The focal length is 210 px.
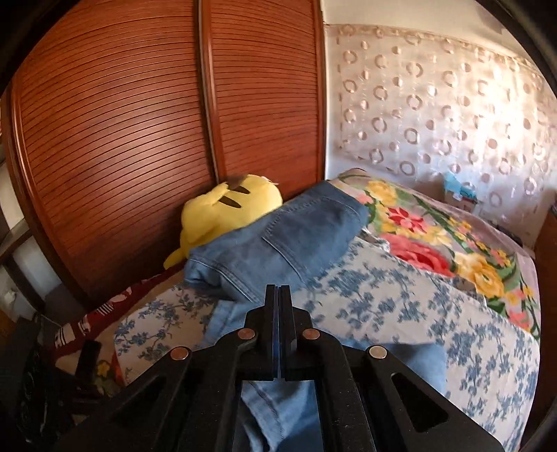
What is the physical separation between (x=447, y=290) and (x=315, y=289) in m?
0.24

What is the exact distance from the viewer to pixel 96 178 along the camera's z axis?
0.45 metres

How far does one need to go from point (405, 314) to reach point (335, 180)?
1031mm

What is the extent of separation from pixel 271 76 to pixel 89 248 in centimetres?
91.7

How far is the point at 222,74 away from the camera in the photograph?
0.59 metres

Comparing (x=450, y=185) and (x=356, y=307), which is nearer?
(x=356, y=307)

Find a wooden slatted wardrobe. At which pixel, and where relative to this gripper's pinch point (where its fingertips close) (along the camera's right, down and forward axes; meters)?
(122, 139), offset (-0.446, -0.313, 0.340)

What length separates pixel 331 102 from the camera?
178.7cm

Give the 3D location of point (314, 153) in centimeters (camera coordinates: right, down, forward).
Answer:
(20.4, -46.5, 117.9)

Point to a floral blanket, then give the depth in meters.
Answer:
(435,243), 0.745 meters

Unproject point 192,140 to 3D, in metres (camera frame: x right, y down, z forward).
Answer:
(-0.286, -0.320, 0.649)

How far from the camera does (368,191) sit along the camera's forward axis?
108.6 centimetres

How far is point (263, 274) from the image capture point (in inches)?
11.64

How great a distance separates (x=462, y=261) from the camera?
25.61 inches

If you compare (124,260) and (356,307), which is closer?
(356,307)

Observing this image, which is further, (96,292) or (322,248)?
(96,292)

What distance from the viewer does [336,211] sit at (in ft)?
1.19

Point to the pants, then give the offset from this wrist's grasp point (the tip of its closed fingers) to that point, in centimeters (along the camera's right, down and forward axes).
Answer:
(279, 240), offset (-0.1, -3.1, 20.0)

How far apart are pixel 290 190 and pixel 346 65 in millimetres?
1408

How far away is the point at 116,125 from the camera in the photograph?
17.22 inches
